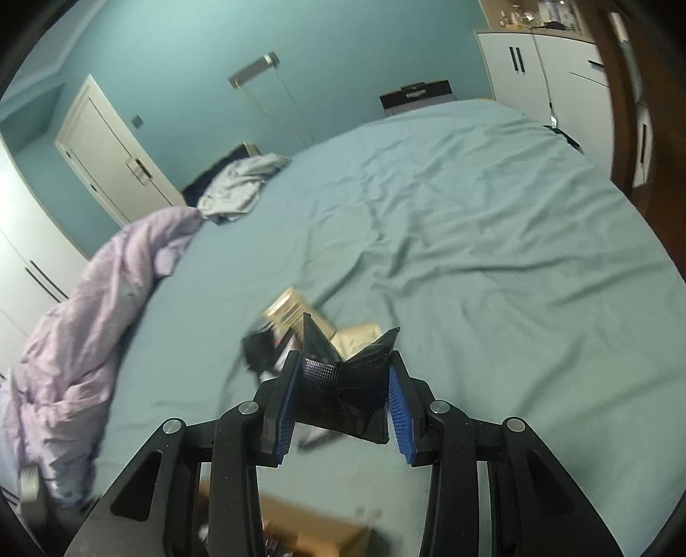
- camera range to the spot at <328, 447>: 0.225 m.
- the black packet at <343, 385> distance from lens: 0.114 m.
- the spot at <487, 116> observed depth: 0.474 m.
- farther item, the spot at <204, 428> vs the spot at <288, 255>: The spot at <288, 255>.
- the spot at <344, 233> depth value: 0.406 m.
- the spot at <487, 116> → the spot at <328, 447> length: 0.733 m.
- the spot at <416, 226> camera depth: 0.342 m.
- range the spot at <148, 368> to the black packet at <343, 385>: 0.545 m.
